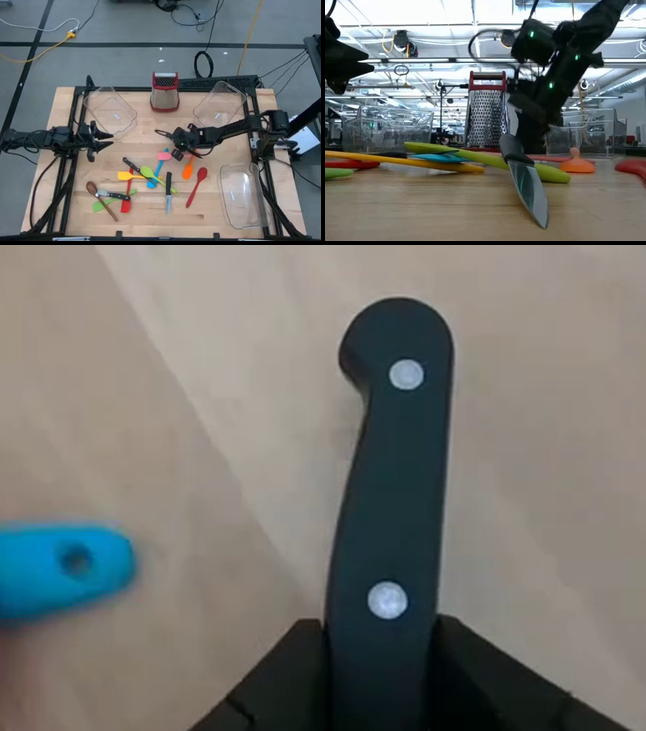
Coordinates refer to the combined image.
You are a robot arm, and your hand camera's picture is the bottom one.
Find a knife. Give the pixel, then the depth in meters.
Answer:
(393,552), 0.098 meters

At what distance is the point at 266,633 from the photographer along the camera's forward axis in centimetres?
12.6

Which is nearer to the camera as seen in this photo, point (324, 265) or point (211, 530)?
point (211, 530)

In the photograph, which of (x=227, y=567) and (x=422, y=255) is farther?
(x=422, y=255)

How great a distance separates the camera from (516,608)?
5.07 inches

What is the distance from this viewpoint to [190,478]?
13.5 centimetres

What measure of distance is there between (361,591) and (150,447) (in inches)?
2.54

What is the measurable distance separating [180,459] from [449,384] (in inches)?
2.35

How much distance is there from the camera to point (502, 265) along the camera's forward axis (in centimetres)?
15.5

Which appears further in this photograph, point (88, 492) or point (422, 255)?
point (422, 255)

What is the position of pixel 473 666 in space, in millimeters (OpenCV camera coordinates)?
(20, 24, 83)

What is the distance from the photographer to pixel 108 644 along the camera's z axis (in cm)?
12.4

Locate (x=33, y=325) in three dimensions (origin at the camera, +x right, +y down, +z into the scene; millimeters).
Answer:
(-66, -37, 146)

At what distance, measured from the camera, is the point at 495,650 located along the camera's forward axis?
0.089m

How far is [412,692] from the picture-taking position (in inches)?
3.57

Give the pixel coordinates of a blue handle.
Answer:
[50,564]

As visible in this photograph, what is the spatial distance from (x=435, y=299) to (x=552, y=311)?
2.7cm

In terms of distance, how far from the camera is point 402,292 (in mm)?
151

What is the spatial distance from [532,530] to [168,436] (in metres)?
0.080
